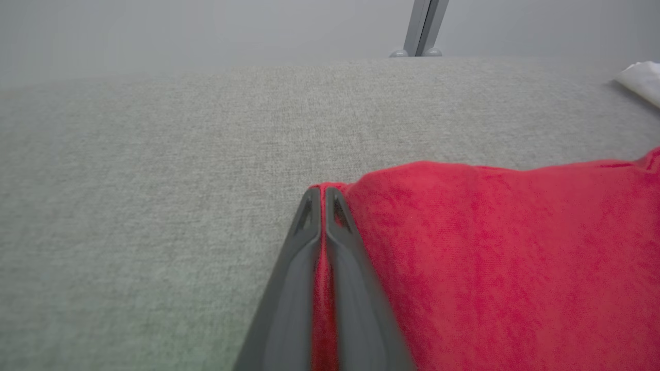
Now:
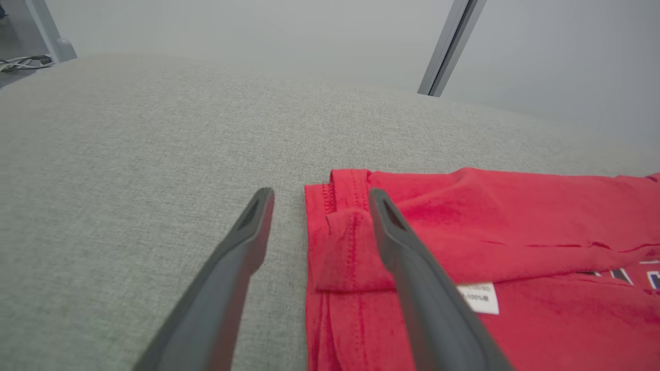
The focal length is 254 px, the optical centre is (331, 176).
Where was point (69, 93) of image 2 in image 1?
out of view
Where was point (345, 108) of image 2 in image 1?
[300, 145]
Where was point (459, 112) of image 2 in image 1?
[518, 93]
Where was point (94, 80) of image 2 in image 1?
out of view
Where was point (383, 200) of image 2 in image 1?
moved
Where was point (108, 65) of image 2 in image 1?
out of view
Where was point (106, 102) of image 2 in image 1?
out of view
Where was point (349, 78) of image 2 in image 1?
[314, 43]
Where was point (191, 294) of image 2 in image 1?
on the gripper
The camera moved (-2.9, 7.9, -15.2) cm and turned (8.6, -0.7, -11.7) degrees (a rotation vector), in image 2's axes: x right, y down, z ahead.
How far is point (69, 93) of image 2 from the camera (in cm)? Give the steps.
In image 1: out of view, so can't triangulate
Depth ≈ 24.9 cm
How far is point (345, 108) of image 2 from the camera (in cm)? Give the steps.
In image 1: (300, 145)
Lens distortion: small
With the camera's turn undone = (300, 145) rotated by (-8.6, 0.7, 11.7) degrees = (306, 178)
Shift in y = 178 - 108 = 70 px
Pixels from centre = 178 - 176 = 2 px
Depth = (focal length * move down - pixels from centre * move ahead) / shift = (254 * 7.9 - 2 * (-15.2)) / 70 = (2006.6 - (-30.4)) / 70 = 2037 / 70 = 29.1 cm
